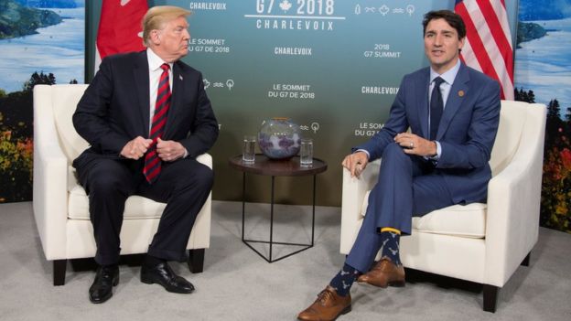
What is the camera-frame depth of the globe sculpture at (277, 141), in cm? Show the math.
Edge pixels: (257, 138), (301, 138)
Real size across the line of sight ~ 24.8 cm
Apparent size = 301 - 257 = 44 px
Focal length ~ 710 px
Distance = focal length * real size / apparent size = 710 * 24.8 / 44 = 400.2 cm
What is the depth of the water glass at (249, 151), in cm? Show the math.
Edge pixels: (249, 135), (248, 164)
Real size across the line of sight ~ 15.8 cm
Apparent size = sqrt((249 - 248)**2 + (164 - 135)**2) = 29 px
Distance = focal length * real size / apparent size = 710 * 15.8 / 29 = 386.8 cm
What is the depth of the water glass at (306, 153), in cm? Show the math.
Edge pixels: (306, 138), (306, 167)
Real size across the line of sight ~ 15.8 cm
Apparent size = 167 - 138 = 29 px
Distance = focal length * real size / apparent size = 710 * 15.8 / 29 = 386.8 cm
